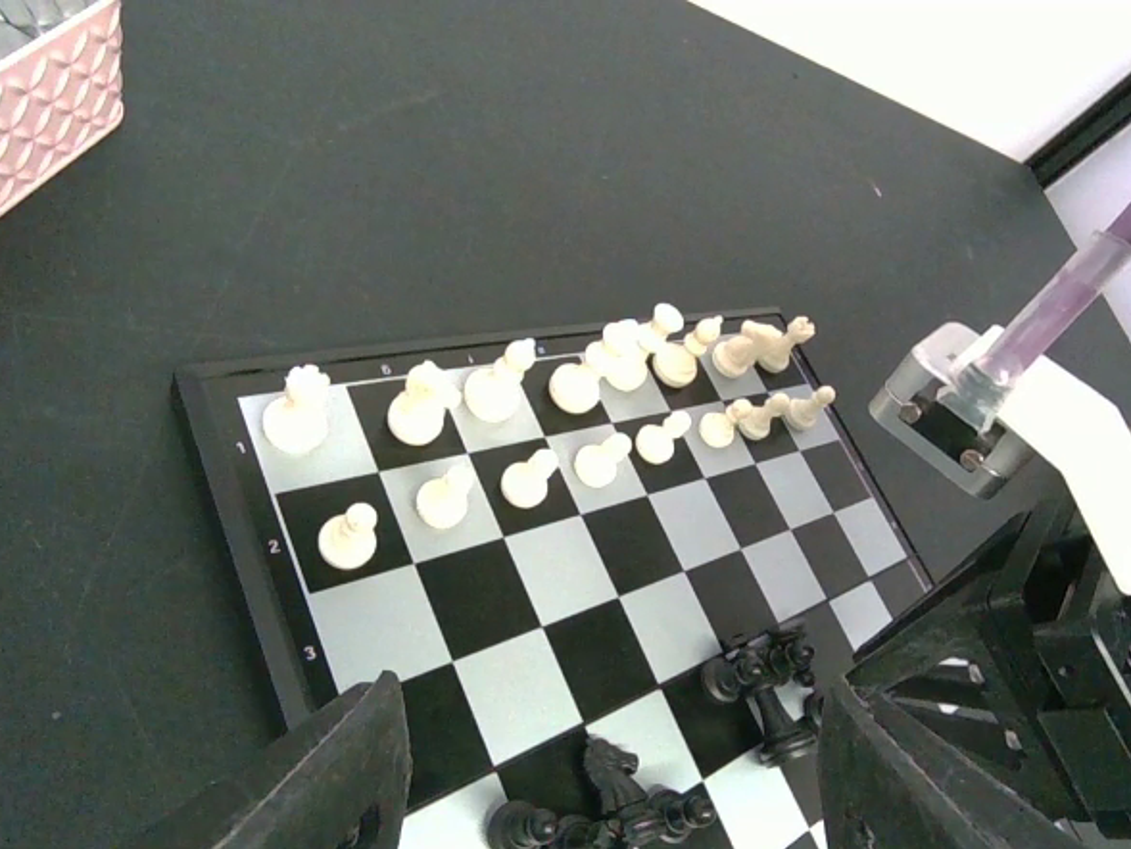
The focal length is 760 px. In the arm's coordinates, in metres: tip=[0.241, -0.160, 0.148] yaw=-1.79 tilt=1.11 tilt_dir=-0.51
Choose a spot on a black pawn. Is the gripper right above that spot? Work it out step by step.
Black pawn: pixel (521, 826)
Going straight down, the gripper lands at: (344, 841)
Offset right in the image ~ 0.038 m
Offset up in the image ~ 0.004 m
Image right, in the arm's axes = (cos(yaw), sin(yaw)) = (cos(-1.79), sin(-1.79)) = (-0.217, -0.976)
Image up, in the arm's axes = (-sin(yaw), cos(yaw)) = (0.976, -0.217)
Move = offset right * image right + offset up * image up = 0.038 * (-0.217, -0.976) + 0.004 * (0.976, -0.217) = (-0.004, -0.038) m
Goal = tip + move = (0.241, -0.160) + (-0.004, -0.038) = (0.237, -0.198) m
Distance to move = sqrt((-0.004)**2 + (-0.038)**2) = 0.038 m
Lined up (within 0.02 m)? 0.038 >= 0.02, so no
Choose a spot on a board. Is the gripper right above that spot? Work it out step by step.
Board: pixel (538, 629)
Going straight down, the gripper lands at: (344, 841)
Offset right in the image ~ 0.043 m
Offset up in the image ~ 0.062 m
Image right, in the arm's axes = (cos(yaw), sin(yaw)) = (cos(-1.79), sin(-1.79)) = (-0.217, -0.976)
Image up, in the arm's axes = (-sin(yaw), cos(yaw)) = (0.976, -0.217)
Move = offset right * image right + offset up * image up = 0.043 * (-0.217, -0.976) + 0.062 * (0.976, -0.217) = (0.051, -0.055) m
Goal = tip + move = (0.241, -0.160) + (0.051, -0.055) = (0.292, -0.215) m
Distance to move = sqrt(0.051**2 + (-0.055)**2) = 0.075 m
Lined up (within 0.02 m)? 0.075 >= 0.02, so no
